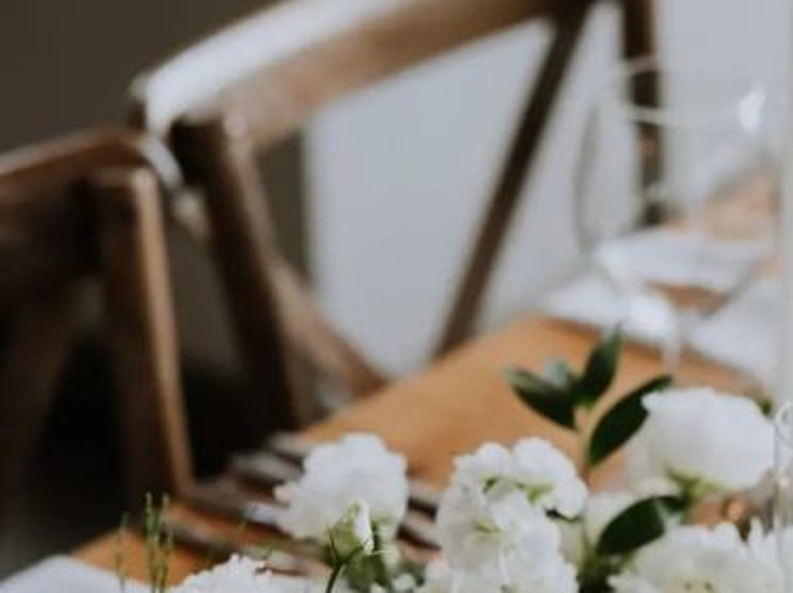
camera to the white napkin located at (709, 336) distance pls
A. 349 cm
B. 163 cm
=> B
